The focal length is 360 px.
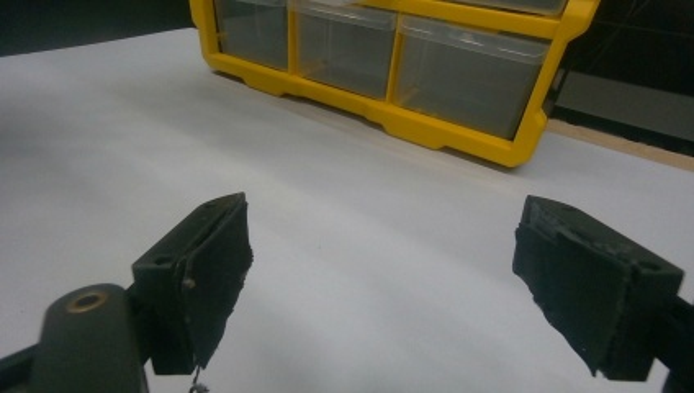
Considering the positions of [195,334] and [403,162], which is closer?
[195,334]

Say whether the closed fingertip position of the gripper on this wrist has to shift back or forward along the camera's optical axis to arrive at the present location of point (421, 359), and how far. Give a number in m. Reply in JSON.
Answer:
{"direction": "forward", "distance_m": 0.053}

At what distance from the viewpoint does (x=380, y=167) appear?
0.297m

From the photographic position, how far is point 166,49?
0.520m

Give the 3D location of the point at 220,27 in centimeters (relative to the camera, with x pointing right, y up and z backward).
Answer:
(-15.0, 20.1, -42.1)

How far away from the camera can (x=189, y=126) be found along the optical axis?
33.2 cm

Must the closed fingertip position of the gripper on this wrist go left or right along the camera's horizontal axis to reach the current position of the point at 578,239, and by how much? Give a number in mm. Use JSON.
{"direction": "right", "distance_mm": 39}

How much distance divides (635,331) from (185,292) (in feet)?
0.271

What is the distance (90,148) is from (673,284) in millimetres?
357

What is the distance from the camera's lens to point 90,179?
10.16 inches

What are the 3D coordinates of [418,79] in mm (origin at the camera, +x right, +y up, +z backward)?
(64, 104, -317)

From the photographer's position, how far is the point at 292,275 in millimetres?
199

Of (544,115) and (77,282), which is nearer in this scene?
(77,282)

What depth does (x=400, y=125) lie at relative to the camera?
1.093 feet

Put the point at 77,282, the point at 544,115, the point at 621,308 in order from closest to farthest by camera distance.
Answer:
the point at 621,308
the point at 77,282
the point at 544,115

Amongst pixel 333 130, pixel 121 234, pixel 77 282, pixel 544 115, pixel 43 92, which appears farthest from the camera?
pixel 43 92

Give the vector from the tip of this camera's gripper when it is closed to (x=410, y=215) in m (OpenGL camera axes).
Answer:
(0.036, -0.007, -0.137)

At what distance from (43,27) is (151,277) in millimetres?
597

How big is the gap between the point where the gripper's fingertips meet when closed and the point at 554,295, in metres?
0.052

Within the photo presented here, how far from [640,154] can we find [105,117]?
0.531 metres

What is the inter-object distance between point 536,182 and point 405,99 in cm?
13.5

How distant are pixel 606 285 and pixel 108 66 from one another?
551 mm

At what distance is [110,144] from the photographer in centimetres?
29.8

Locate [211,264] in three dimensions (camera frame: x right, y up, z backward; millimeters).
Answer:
(-28, -14, -74)

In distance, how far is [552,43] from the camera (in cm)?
24.2

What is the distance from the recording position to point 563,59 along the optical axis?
26.8 centimetres

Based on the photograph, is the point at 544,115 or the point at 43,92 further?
the point at 43,92
